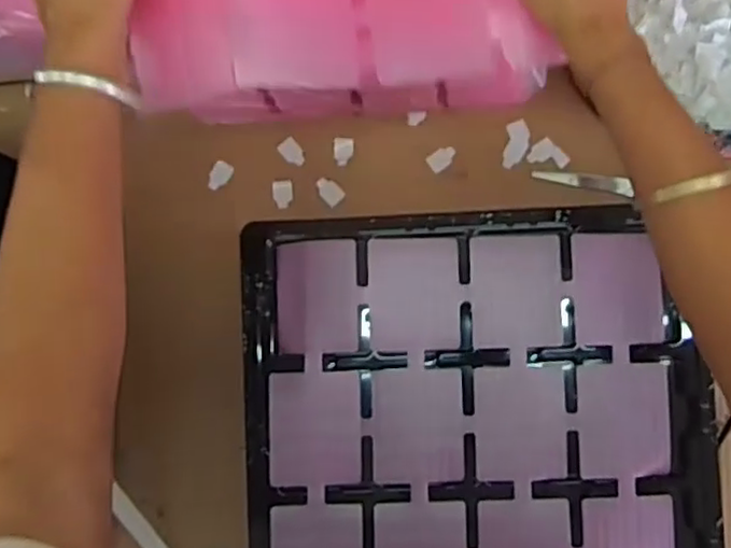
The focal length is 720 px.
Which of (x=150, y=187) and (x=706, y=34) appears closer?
(x=706, y=34)

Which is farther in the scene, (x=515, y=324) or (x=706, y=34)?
(x=706, y=34)

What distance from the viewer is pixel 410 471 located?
22.25 inches

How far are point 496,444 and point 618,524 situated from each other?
113 millimetres

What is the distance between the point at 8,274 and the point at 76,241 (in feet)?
0.118

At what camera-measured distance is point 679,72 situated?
0.625 m

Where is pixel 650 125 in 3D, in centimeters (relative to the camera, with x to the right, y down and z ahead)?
(15.8, -8.2, 38.5)

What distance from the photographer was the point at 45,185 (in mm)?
395

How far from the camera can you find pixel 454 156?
700mm

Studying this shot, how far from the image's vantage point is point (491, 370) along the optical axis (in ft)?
1.850

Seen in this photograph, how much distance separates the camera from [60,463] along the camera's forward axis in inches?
14.48

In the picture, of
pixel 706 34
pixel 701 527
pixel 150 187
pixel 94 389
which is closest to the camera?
pixel 94 389

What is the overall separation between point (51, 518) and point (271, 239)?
294 millimetres

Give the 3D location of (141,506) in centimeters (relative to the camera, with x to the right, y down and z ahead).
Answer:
(-20.2, 21.4, 68.1)

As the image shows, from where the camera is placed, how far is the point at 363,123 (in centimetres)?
71.4

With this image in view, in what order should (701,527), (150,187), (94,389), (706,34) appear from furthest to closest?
(150,187)
(706,34)
(701,527)
(94,389)

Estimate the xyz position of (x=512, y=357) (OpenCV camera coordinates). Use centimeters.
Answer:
(11.9, 6.7, 56.3)

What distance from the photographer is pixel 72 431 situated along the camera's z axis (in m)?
0.379

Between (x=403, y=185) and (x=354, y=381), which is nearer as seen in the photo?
(x=354, y=381)

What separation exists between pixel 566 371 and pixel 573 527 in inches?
4.76

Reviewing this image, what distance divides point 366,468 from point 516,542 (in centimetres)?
13.1

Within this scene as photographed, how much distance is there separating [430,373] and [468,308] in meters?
0.060

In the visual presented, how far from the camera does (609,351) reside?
1.812 ft
